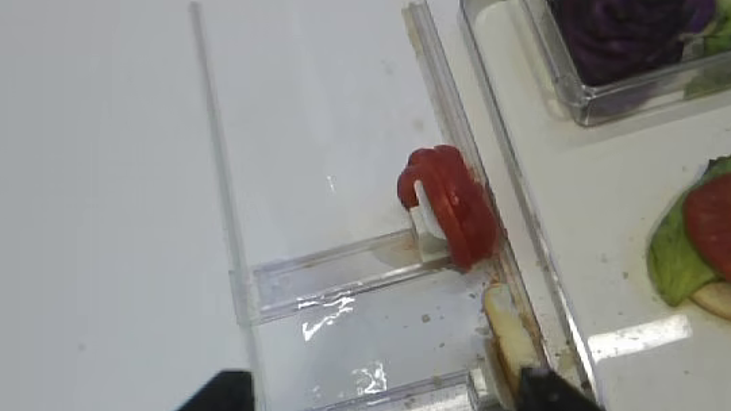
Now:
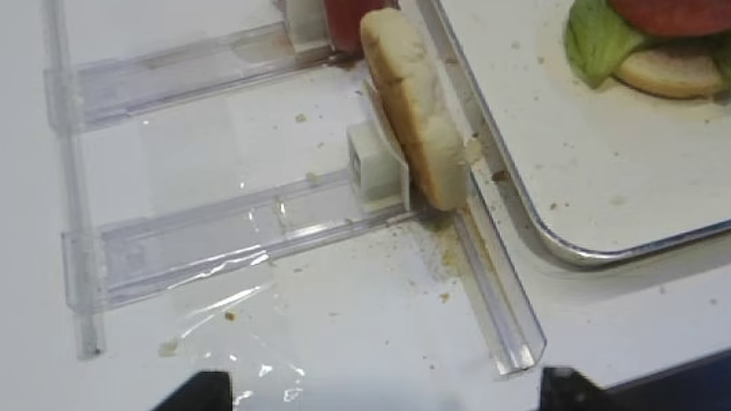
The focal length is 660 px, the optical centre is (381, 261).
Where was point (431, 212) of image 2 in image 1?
out of view
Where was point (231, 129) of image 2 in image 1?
[372, 327]
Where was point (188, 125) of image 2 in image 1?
[338, 322]
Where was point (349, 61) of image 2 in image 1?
[464, 267]
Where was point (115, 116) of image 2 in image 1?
[283, 312]
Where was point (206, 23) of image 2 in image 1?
[348, 225]
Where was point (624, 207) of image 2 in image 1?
out of view
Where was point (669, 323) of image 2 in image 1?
out of view
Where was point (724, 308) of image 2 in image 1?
out of view
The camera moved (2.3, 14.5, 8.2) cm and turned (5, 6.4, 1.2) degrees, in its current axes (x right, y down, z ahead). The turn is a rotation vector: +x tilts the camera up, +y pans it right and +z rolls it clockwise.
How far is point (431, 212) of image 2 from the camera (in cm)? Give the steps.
Match in image 1: out of view, so can't triangulate
Depth ≈ 30.6 cm
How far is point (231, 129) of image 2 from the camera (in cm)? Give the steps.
Match in image 1: (372, 327)
Lens distortion: small
Corrected for the turn = (372, 327) rotated by (-5, -6.4, -1.2) degrees = (299, 388)
Shift in y = 388 − 129 = 259 px
Pixels from centre = 388 − 261 = 127 px
Depth = (focal length × move down − pixels from centre × move ahead) / shift = (660 × 14.5 − 127 × 8.2) / 259 = (9570 − 1041.4) / 259 = 8528.6 / 259 = 32.9 cm
